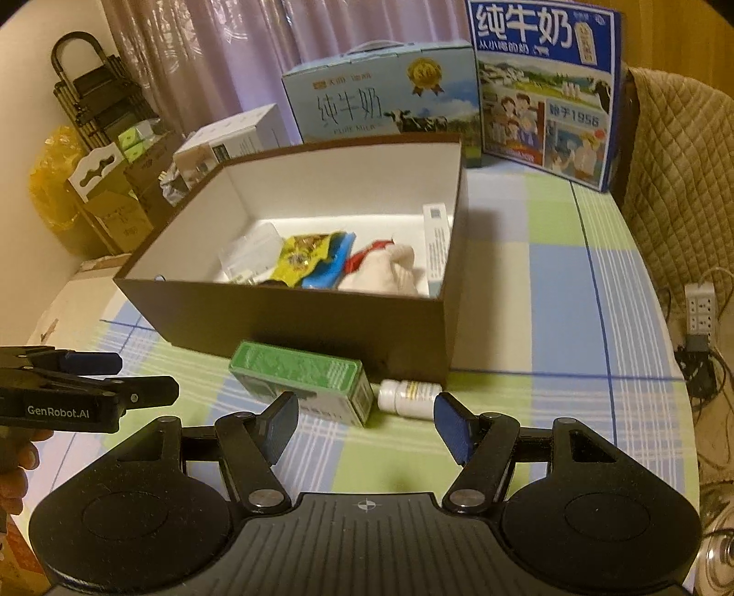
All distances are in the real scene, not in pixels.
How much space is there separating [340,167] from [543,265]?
269 millimetres

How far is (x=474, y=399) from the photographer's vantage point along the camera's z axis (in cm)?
26.6

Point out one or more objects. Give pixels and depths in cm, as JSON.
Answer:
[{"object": "green carton", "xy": [303, 381], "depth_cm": 24.8}]

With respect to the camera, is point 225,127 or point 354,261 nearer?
point 354,261

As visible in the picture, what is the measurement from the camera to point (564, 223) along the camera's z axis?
14.64 inches

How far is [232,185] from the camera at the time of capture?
460 mm

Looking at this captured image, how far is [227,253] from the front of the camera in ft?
1.521

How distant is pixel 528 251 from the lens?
1.162ft

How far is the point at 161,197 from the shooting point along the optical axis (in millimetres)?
1071

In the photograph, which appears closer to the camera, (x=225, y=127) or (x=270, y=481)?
(x=270, y=481)

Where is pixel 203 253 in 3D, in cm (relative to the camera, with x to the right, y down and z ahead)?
(-22.3, -8.9, 42.8)

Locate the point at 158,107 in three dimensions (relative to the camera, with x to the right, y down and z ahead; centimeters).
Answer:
(-114.5, -116.7, 136.8)

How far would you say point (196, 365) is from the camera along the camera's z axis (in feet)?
1.158

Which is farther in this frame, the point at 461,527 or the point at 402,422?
the point at 402,422

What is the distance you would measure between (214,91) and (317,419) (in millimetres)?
1680

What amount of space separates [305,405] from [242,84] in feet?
5.234

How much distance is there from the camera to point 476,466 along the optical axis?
0.069 meters

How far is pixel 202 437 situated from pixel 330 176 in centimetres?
39.7
